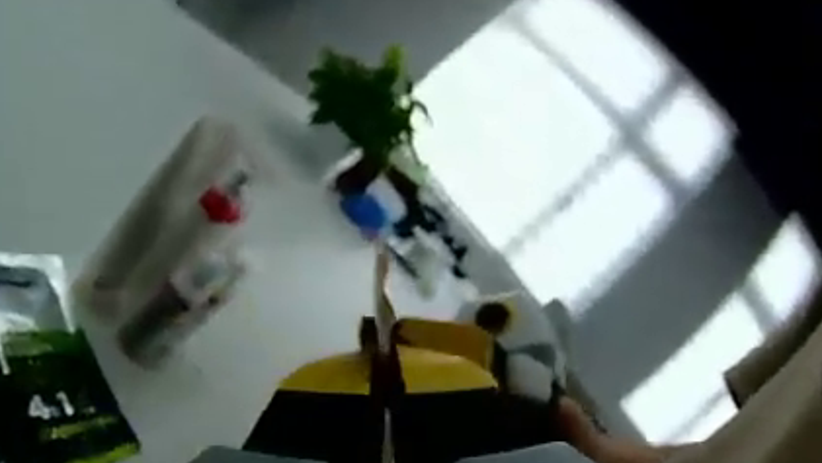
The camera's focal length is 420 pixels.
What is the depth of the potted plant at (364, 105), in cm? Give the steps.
True size ≈ 33.3 cm
Edge pixels: (346, 57), (388, 168)
Size in pixels = sqrt((388 - 346)^2 + (168 - 57)^2) = 119 px
Depth = focal length * true size / size in pixels = 420 * 33.3 / 119 = 117.5 cm
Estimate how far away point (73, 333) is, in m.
0.215
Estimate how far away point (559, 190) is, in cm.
219.8
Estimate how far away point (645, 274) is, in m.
1.950
